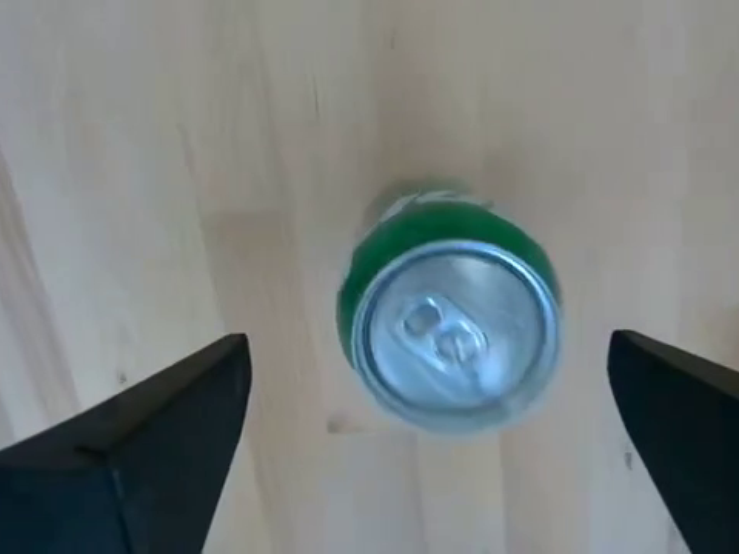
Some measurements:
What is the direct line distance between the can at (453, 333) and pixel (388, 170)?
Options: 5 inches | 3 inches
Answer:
5 inches
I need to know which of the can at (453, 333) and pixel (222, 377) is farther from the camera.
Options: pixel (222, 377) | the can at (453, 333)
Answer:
the can at (453, 333)
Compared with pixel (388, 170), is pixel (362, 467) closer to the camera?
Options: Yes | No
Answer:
No
